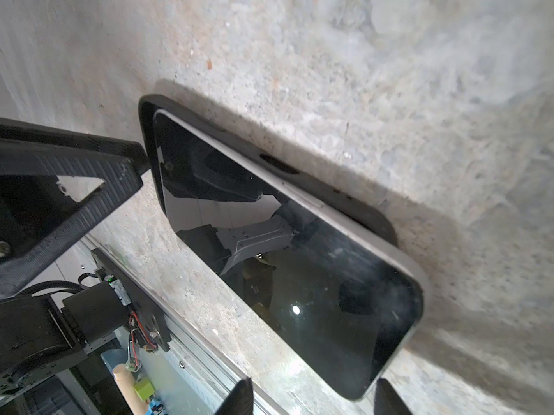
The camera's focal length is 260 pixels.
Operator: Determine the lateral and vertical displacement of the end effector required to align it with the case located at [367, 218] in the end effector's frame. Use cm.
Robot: You'd move 2.1 centimetres right and 5.6 centimetres up.
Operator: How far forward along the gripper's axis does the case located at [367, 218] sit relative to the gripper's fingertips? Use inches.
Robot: About 0.7 inches, forward only.
